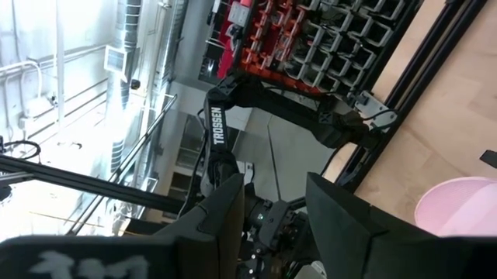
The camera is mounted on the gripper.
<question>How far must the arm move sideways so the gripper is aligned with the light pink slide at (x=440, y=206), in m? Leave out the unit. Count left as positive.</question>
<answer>-0.19</answer>
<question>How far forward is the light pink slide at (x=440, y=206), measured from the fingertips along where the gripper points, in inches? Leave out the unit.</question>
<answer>5</answer>
